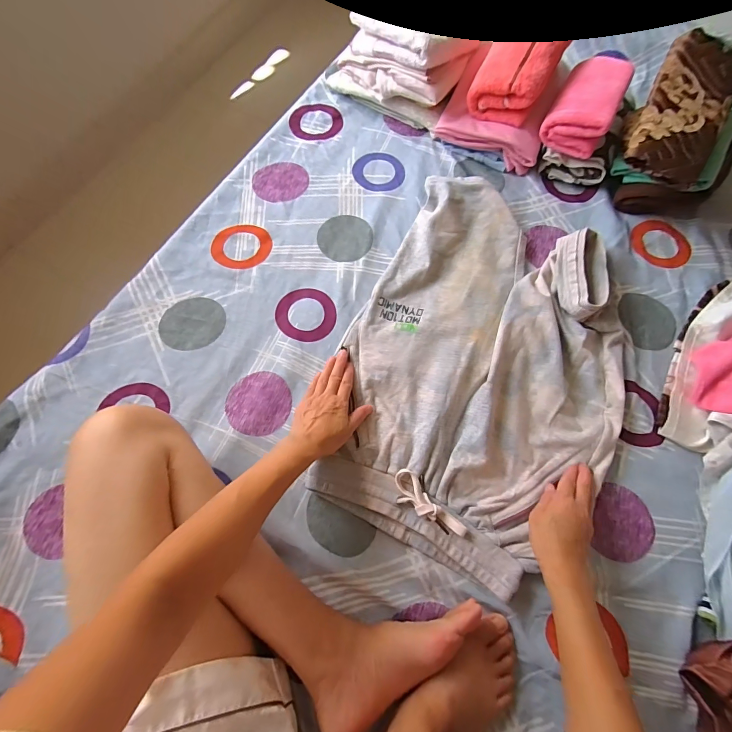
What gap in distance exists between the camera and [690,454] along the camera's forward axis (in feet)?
1.588

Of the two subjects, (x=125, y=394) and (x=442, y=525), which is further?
(x=125, y=394)

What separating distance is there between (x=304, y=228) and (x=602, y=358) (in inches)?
19.95

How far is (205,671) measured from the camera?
34.0cm

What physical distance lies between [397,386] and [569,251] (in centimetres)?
32.9

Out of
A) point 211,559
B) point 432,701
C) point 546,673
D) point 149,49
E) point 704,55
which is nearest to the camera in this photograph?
point 211,559

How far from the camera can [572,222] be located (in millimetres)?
605

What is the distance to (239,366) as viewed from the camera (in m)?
0.538

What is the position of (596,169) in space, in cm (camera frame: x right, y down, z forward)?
(37.8, -32.3, 59.4)

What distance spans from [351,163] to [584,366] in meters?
0.519

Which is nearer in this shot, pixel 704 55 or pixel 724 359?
pixel 724 359

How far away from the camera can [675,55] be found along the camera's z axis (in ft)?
1.840

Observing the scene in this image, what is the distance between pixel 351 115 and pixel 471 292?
43.3cm

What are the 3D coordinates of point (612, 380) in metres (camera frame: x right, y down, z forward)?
(0.346, 0.020, 0.509)

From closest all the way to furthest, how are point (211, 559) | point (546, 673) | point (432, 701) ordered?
point (211, 559) < point (432, 701) < point (546, 673)

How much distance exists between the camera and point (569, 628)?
1.135ft

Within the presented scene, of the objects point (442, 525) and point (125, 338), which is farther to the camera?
point (125, 338)

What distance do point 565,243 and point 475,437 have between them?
0.332 m

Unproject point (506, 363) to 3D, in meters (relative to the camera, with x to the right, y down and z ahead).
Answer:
(0.198, -0.003, 0.510)

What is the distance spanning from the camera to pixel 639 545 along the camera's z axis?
18.02 inches

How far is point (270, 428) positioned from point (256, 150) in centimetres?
50.8

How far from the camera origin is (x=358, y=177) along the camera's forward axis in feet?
2.127

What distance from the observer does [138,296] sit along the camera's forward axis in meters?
0.565
